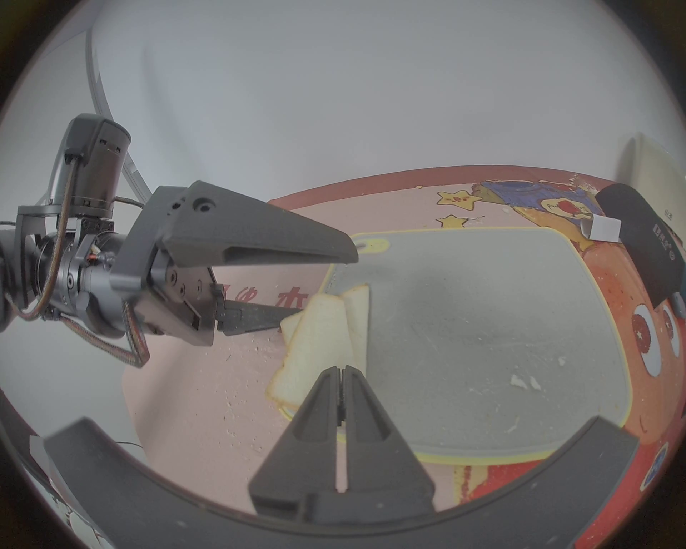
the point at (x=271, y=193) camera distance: 0.503 metres
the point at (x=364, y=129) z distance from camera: 0.317 metres
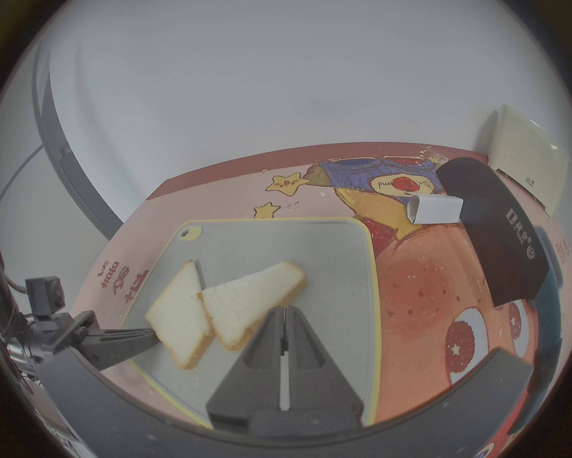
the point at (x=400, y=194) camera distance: 0.158 metres
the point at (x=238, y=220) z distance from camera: 0.186 metres
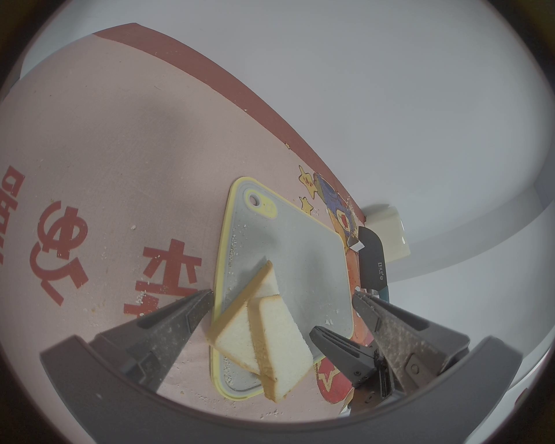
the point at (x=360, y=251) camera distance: 0.343 metres
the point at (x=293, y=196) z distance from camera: 0.214 metres
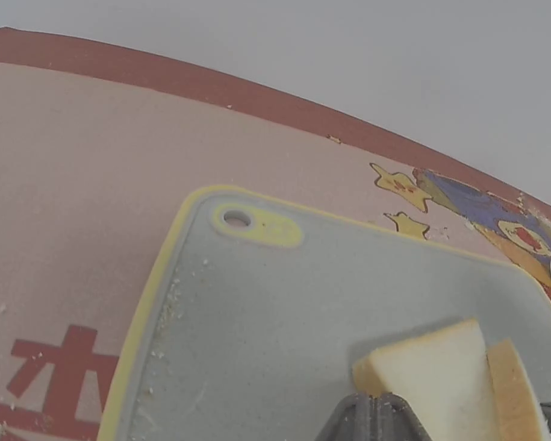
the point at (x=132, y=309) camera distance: 0.104 metres
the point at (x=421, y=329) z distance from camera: 0.125 metres
